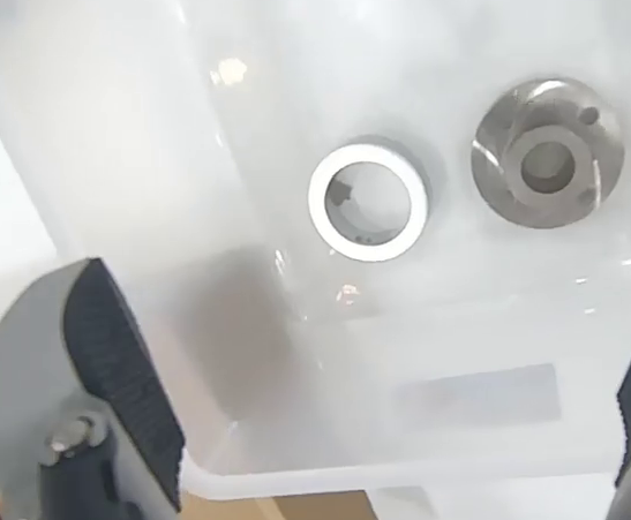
Work out how far the flanged hub located at (543,170) is from the camera's viewpoint. Answer in centimetres. Tell me briefly.
Roughly 19.2 cm.

How far back from the lens is the point at (54,401)? Answer in centimetres. Tell me briefly.
9.0 cm.

Depth of the point at (218,302) from the viewer? Answer in centimetres. Tell me briefly.
23.1 cm.

How far from the camera would you say the point at (535,271) is? Answer in centimetres. Tell me briefly.
About 22.6 cm from the camera.

